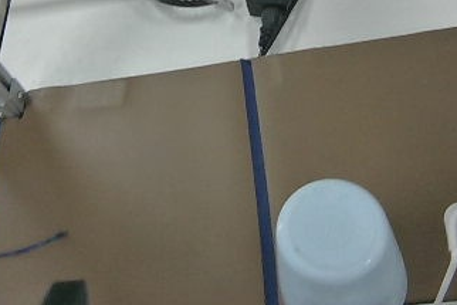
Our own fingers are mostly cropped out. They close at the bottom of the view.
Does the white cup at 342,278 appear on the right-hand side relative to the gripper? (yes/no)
yes
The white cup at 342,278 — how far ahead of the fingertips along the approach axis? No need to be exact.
About 6 in, forward only.
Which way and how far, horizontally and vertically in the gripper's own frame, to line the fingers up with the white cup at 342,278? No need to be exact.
Move the gripper 2 in to the right and 3 in down.
